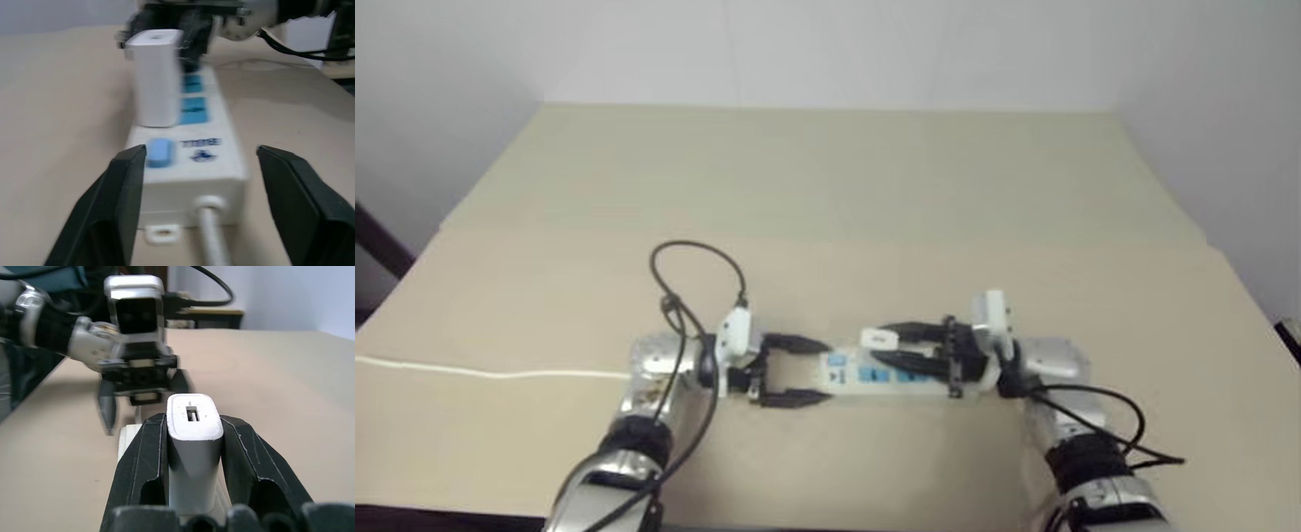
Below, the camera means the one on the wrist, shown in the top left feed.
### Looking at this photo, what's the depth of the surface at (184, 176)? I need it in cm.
10.4

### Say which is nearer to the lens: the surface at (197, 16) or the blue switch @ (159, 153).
blue switch @ (159, 153)

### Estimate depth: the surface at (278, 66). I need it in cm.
30.6

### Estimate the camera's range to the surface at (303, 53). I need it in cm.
31.3

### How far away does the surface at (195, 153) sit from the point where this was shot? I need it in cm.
11.6

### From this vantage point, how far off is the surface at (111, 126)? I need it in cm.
20.1

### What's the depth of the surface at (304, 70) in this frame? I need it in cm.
29.3

